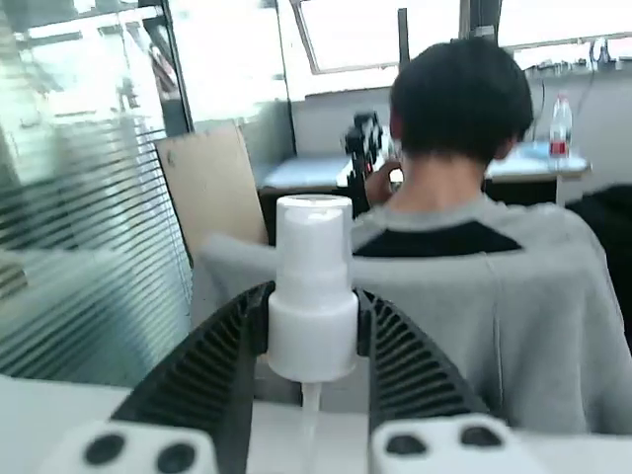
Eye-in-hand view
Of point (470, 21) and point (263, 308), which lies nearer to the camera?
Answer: point (263, 308)
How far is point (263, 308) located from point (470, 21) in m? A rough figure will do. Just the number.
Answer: 2.0
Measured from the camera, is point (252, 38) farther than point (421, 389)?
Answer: Yes
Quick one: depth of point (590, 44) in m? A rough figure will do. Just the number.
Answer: 1.9
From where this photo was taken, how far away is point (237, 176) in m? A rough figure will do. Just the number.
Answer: 1.4
